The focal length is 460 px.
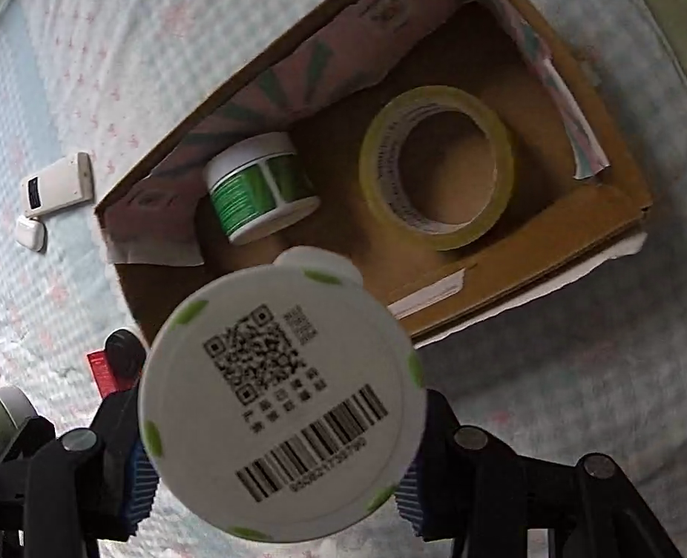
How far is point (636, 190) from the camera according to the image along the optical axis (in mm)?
169

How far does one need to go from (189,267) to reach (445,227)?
0.679 ft

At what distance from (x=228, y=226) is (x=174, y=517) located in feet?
1.331

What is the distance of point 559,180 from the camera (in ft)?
0.861

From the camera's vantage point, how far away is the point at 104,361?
1.445 ft

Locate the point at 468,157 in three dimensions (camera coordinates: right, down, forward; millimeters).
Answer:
(84, -77, 286)

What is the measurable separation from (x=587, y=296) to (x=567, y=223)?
0.269 feet

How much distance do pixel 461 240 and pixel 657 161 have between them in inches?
5.75

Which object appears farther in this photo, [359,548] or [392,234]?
[359,548]

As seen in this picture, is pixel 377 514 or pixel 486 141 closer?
pixel 486 141

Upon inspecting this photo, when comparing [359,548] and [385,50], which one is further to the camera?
[359,548]

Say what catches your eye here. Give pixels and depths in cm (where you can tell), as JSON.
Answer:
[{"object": "black cap", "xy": [125, 351], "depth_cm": 42.2}, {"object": "white pill bottle", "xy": [281, 404]}]

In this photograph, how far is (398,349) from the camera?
76 mm

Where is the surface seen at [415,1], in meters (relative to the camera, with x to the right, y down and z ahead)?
(0.047, -0.159, 0.229)

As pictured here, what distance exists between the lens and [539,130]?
261mm

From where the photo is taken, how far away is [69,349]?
0.531 m

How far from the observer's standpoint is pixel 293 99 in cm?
28.3

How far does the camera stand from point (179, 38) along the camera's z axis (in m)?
0.363
